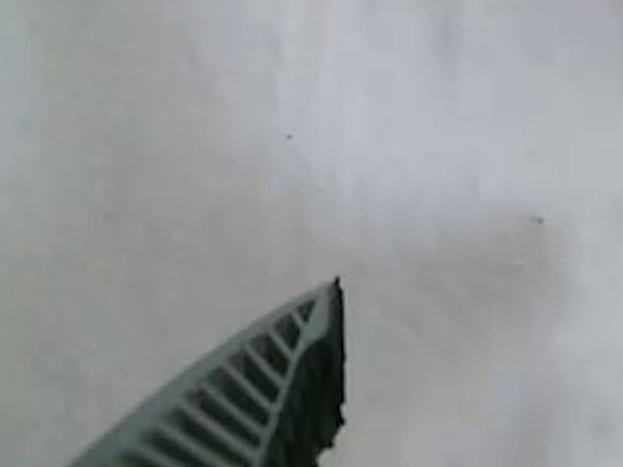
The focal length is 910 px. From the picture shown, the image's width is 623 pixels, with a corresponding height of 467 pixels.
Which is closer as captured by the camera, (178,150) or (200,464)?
(200,464)

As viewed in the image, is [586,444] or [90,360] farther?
[90,360]

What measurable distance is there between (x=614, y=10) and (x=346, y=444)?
0.08 metres

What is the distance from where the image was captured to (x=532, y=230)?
14.2cm

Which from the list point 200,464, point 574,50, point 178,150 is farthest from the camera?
point 178,150

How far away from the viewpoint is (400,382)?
0.15 m

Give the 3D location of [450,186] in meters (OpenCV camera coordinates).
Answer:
(0.022, -0.007, 0.145)

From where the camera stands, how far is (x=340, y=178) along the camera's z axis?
0.496ft

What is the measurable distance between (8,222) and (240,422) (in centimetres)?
9.4

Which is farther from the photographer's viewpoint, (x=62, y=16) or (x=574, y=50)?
(x=62, y=16)

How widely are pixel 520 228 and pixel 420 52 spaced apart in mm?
33

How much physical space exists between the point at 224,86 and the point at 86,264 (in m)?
0.04

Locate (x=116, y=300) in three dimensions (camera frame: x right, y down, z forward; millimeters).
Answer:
(-34, 12, 166)

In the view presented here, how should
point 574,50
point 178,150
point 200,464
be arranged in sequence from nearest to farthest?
point 200,464, point 574,50, point 178,150

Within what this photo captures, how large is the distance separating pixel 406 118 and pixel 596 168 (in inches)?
1.23

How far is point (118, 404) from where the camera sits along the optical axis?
167 millimetres

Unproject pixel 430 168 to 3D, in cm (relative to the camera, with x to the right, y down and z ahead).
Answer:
(1.9, -1.0, 14.6)

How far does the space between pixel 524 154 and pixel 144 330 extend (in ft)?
0.24

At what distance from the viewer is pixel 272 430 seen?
9.4cm

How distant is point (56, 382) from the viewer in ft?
0.56

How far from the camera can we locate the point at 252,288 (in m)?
0.16

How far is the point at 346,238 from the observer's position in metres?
0.15

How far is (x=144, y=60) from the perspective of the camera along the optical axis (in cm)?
16.2
